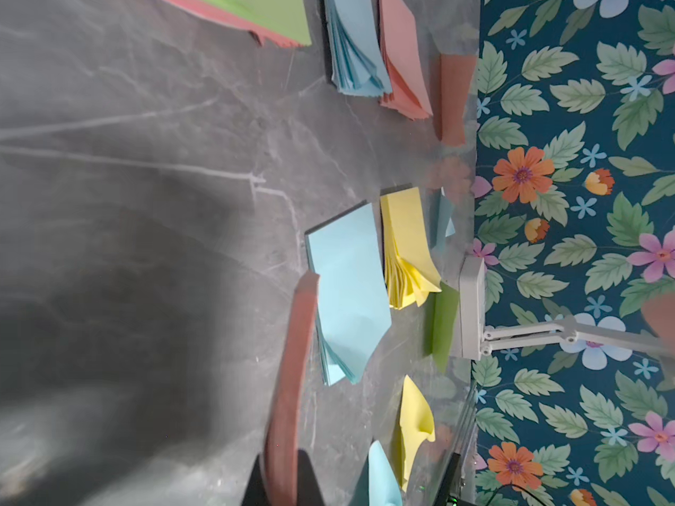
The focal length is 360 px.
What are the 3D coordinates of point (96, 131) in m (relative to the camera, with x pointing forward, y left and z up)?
(0.079, 0.058, 0.027)

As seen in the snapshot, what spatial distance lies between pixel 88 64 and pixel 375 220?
0.605ft

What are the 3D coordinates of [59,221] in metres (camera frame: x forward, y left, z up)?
(0.072, 0.062, 0.007)

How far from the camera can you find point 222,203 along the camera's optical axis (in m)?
0.117

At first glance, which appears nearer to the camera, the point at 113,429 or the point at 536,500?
the point at 113,429

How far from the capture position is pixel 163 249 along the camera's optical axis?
0.316ft

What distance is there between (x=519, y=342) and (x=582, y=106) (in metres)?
0.362

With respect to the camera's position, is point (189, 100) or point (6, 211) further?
point (189, 100)

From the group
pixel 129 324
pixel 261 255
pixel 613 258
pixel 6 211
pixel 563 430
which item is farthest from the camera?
pixel 563 430

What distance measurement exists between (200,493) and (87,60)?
12.1cm

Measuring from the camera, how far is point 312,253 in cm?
16.7

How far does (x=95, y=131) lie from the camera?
0.079 meters

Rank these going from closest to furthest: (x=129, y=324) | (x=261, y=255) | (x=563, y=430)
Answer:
1. (x=129, y=324)
2. (x=261, y=255)
3. (x=563, y=430)

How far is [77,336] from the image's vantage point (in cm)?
7.5

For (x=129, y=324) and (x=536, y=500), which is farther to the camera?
(x=536, y=500)

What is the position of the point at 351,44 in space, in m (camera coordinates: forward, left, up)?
(0.177, -0.005, 0.094)

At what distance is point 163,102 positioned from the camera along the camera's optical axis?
9.6 centimetres

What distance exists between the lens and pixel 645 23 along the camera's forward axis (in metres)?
0.582

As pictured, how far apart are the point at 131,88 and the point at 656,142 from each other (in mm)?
725

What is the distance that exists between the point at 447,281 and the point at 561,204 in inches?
12.53

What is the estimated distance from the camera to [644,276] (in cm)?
61.7

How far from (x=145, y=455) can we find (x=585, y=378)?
751 mm

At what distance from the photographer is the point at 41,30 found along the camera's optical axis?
2.73 inches
